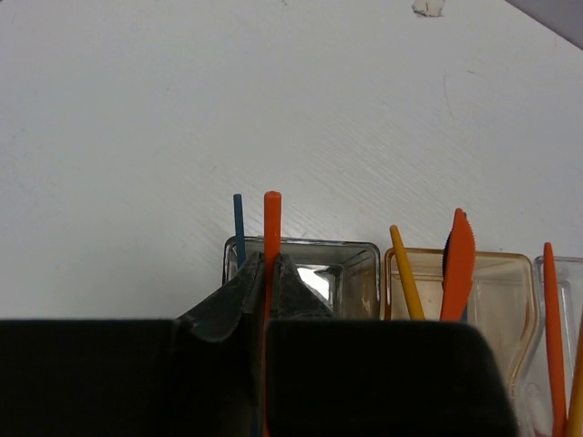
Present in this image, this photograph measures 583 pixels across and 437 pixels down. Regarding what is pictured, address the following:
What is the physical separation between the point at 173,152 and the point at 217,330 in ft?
0.697

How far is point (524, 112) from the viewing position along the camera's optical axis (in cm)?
28.6

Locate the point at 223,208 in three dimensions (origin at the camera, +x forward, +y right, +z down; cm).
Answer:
(25.2, -4.3, -0.9)

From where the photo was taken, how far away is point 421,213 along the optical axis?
0.260 meters

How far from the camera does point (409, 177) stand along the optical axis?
26.6 cm

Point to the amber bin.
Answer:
[512,305]

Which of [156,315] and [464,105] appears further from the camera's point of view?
[464,105]

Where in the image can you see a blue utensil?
[239,228]

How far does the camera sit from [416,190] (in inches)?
10.40

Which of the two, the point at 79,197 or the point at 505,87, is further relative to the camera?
the point at 505,87

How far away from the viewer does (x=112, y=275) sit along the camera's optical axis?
0.237m

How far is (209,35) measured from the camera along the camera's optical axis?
11.15 inches

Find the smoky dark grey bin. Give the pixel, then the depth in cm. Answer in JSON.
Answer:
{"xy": [357, 273], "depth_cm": 21.4}

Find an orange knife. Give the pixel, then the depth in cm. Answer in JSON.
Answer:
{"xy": [458, 264], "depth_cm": 17.8}

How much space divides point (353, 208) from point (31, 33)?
0.282 meters

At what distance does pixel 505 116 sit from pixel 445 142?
0.057 meters

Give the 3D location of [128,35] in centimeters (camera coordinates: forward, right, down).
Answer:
(27.9, -12.3, -14.7)

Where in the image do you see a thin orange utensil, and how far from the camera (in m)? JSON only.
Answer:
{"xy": [271, 223], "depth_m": 0.131}

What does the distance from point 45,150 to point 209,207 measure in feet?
0.411

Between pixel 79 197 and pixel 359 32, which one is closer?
pixel 79 197

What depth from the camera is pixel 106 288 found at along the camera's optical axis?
23.5 cm

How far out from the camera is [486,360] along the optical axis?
33 mm

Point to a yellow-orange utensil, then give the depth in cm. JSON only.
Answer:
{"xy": [406, 278], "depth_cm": 18.4}
